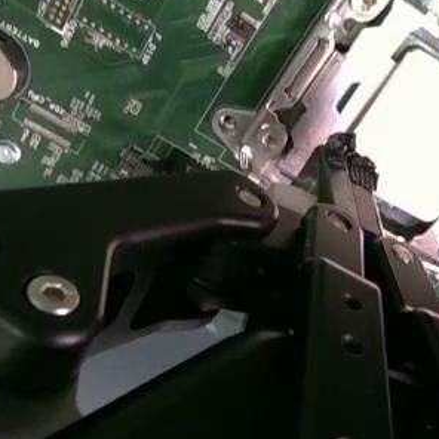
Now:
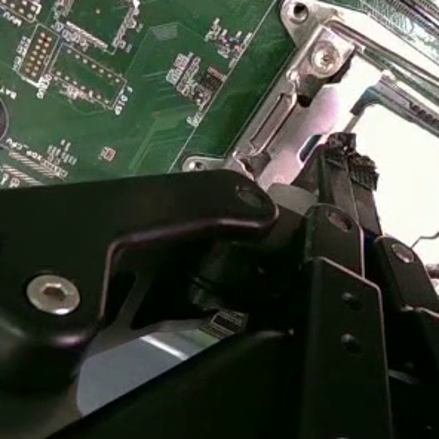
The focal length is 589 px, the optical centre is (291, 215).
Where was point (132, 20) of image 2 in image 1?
out of view
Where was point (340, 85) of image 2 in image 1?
[381, 29]
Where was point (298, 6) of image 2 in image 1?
out of view
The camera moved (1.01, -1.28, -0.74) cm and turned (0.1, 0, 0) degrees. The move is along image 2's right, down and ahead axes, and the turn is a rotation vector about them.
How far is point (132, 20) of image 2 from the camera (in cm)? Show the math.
Match in image 1: out of view, so can't triangulate
Depth by eye ≈ 16.0 cm
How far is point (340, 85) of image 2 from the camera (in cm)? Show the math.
Match in image 1: (381, 29)
Lens distortion: small
Without the rotation = (381, 29) rotated by (-0.1, 0, 0) degrees = (381, 30)
Disparity in y = 30 - 85 = -55 px
Pixels from centre = 30 - 215 = -185 px
Depth = (focal length × move down - pixels from centre × move ahead) / disparity = (589 × (-1.28) - (-185) × (-0.74)) / (-55) = (-753.92 - 136.9) / (-55) = -890.82 / (-55) = 16.2 cm
